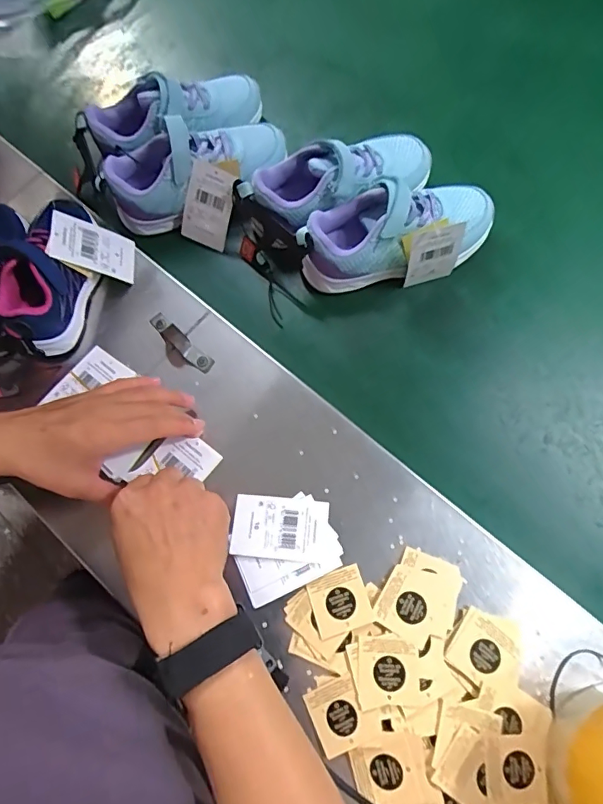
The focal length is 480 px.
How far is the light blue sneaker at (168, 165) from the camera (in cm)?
48.1
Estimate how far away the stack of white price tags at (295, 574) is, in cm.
39.2
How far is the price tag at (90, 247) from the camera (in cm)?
45.4
